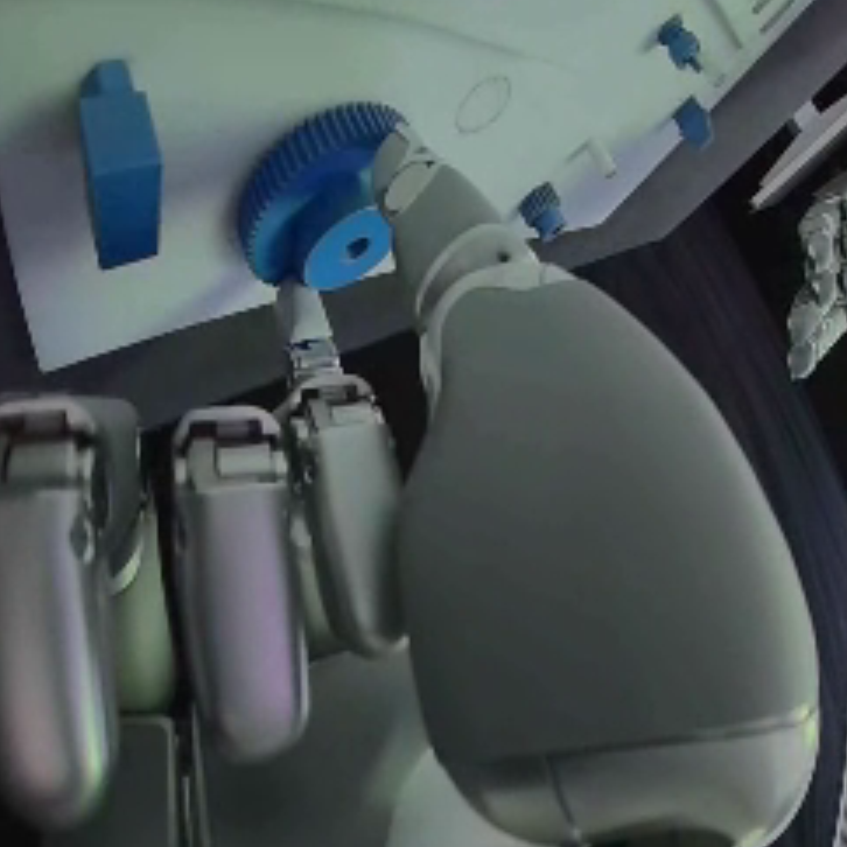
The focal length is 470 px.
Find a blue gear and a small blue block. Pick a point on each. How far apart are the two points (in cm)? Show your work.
Blue gear: at (306, 208), depth: about 12.3 cm
Small blue block: at (120, 145), depth: about 6.4 cm
Difference in the image plane: about 1.8 cm
Depth difference = 12.3 - 6.4 = 5.9 cm
Distance = sqrt(difference in the image plane^2 + depth difference^2) = sqrt(1.8^2 + 5.9^2) = 6.2 cm
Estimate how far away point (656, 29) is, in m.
0.169
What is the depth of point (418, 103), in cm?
13.4
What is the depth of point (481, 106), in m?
0.153
